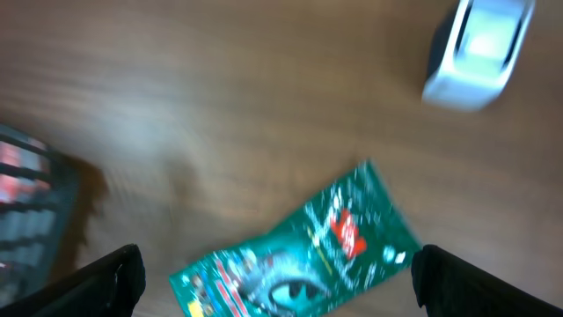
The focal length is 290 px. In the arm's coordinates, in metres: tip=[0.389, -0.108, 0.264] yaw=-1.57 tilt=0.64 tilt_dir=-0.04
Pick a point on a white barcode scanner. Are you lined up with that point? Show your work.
White barcode scanner: at (478, 40)
Going straight down, the gripper lands at: (273, 225)
Gap right in the image ~ 0.249 m
Gap up in the image ~ 0.230 m
Image right, in the arm's axes = (cos(yaw), sin(yaw)) = (cos(-1.57), sin(-1.57)) = (0.001, -1.000)
Image up, in the arm's axes = (-sin(yaw), cos(yaw)) = (1.000, 0.001)
Move = gap right * image right + gap up * image up = 0.249 * (0.001, -1.000) + 0.230 * (1.000, 0.001) = (0.230, -0.249) m
Target = tip + move = (0.389, -0.108) + (0.230, -0.249) = (0.619, -0.357) m
Length of the move = sqrt(0.230**2 + (-0.249)**2) = 0.339 m
Lined up (within 0.02 m)? 0.339 >= 0.02, so no
